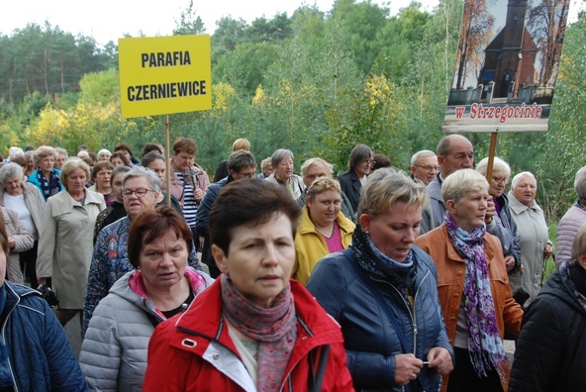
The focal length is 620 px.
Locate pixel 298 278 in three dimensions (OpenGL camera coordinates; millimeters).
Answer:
(38, -575, -4326)

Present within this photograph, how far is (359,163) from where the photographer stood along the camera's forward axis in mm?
7624

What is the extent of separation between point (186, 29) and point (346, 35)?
44.3 meters

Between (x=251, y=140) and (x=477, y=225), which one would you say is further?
(x=251, y=140)

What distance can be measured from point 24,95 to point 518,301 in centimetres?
7545

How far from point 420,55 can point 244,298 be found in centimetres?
3189

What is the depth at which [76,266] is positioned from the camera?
594 cm

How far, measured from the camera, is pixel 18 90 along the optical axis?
72.3 metres

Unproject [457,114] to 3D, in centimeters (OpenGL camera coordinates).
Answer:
(130, 64, -496)

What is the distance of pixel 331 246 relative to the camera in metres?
4.60

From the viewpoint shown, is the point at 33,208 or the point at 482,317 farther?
the point at 33,208

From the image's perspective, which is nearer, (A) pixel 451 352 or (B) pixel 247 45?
(A) pixel 451 352

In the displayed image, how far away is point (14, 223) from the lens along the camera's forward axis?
6412 millimetres

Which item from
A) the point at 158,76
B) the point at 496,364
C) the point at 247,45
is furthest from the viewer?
the point at 247,45

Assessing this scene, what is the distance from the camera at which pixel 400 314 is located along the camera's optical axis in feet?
9.36

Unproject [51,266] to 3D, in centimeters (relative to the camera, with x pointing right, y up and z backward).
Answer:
(-233, -68, -598)

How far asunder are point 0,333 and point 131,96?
358cm

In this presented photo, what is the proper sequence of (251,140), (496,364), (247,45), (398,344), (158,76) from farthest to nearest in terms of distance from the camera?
1. (247,45)
2. (251,140)
3. (158,76)
4. (496,364)
5. (398,344)

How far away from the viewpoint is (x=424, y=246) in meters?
3.77

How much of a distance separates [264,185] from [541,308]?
144 cm

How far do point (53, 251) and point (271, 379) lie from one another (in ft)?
15.1

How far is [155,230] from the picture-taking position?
123 inches

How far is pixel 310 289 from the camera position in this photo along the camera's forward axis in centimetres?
289
